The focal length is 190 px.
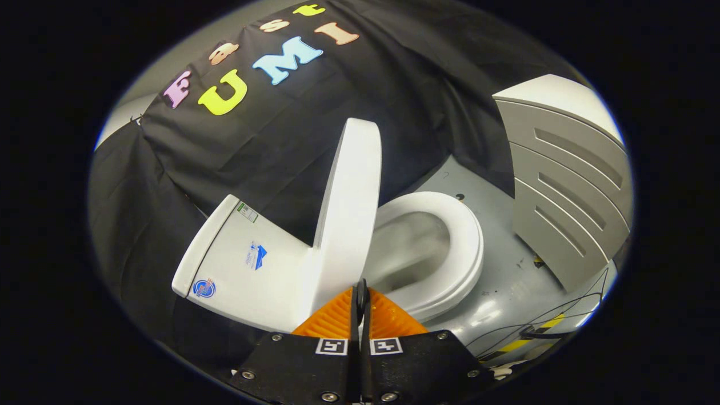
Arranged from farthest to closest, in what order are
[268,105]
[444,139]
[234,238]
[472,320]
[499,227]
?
[444,139], [268,105], [499,227], [472,320], [234,238]

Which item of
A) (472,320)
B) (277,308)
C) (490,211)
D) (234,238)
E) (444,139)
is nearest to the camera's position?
(277,308)

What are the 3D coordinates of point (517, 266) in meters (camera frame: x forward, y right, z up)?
(0.454, 0.567, -0.254)

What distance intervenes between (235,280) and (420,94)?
1326mm

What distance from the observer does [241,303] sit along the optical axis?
26.6 cm

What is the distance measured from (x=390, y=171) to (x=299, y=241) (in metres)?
0.792

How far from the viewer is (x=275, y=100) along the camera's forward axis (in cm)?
80.7

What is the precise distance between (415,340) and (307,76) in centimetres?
118.8

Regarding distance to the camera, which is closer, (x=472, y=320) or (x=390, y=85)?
(x=472, y=320)

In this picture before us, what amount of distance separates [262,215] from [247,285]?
817 millimetres

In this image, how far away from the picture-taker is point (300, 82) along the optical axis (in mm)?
796

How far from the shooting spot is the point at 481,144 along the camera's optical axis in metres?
0.802

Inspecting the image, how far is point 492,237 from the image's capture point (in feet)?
1.999

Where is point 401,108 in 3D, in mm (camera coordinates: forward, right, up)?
(977, 245, 655)

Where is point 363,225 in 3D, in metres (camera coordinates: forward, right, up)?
(0.132, 0.003, -0.019)

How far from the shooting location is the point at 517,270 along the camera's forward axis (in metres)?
0.443

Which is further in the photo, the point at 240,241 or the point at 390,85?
the point at 390,85

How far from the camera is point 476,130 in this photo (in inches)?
30.63

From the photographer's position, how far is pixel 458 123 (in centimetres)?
90.5

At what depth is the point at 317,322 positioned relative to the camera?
0.084m

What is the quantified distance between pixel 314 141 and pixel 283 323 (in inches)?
37.47

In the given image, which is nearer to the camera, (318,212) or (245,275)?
(245,275)

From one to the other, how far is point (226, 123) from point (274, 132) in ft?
1.087
